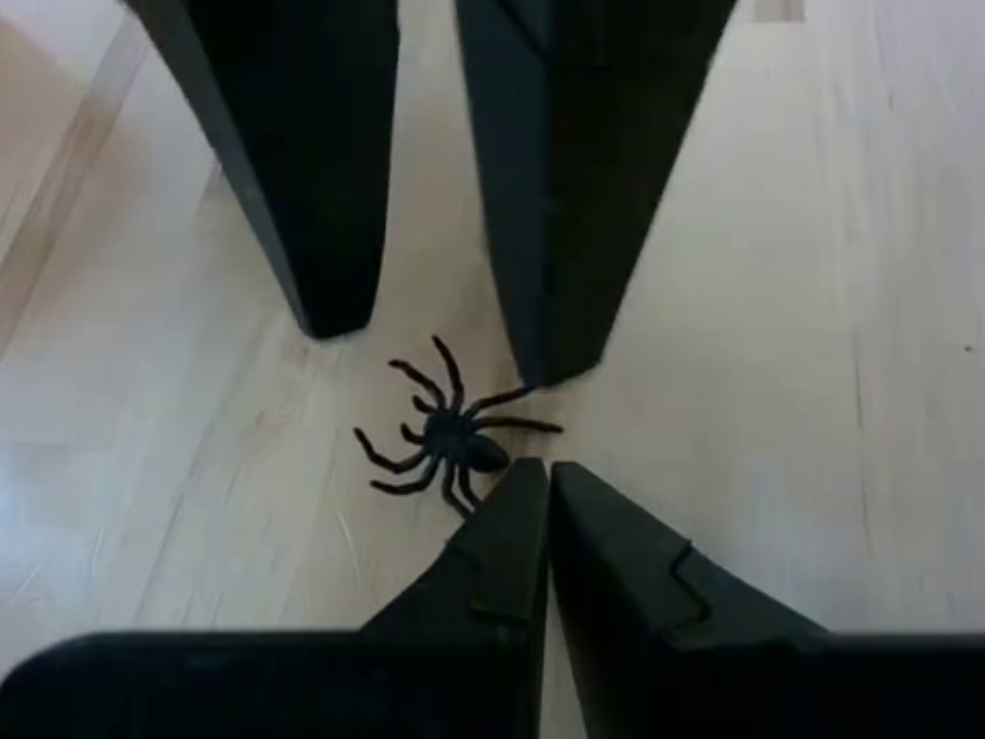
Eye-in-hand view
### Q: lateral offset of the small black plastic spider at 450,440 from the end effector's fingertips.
1.6 cm left

